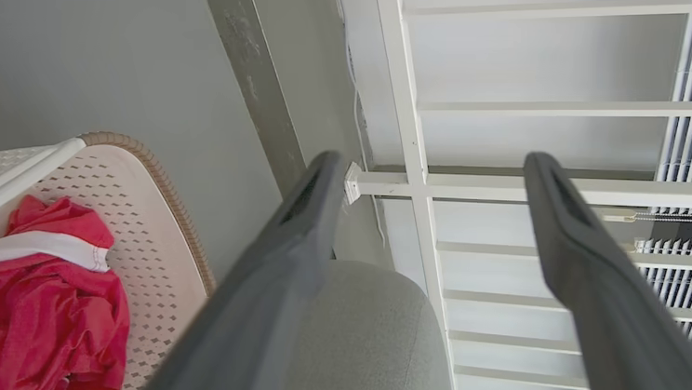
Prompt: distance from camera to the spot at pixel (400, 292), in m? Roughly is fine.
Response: approx. 0.73 metres

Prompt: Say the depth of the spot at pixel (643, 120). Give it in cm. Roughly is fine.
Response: approx. 95 centimetres

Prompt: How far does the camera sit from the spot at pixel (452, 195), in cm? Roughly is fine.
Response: approx. 98 centimetres

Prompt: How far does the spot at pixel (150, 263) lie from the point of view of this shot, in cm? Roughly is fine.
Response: approx. 52 centimetres

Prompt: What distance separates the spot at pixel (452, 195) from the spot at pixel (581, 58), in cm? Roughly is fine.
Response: approx. 43 centimetres

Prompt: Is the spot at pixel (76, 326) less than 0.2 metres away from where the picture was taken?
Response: no

